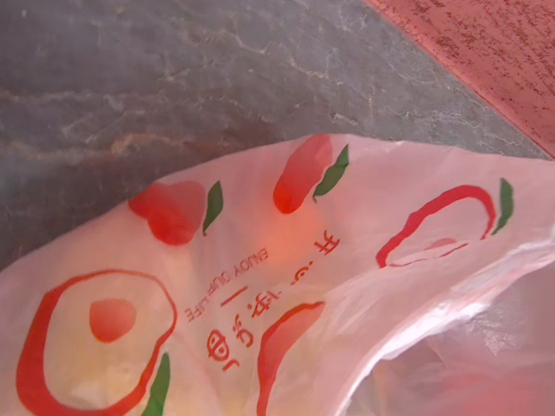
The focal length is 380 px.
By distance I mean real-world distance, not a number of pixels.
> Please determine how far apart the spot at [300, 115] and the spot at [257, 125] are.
approx. 5.3 cm
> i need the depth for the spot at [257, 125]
approx. 34.6 cm
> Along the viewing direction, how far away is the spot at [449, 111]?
approx. 54.2 cm
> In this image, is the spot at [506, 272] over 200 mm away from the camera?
no
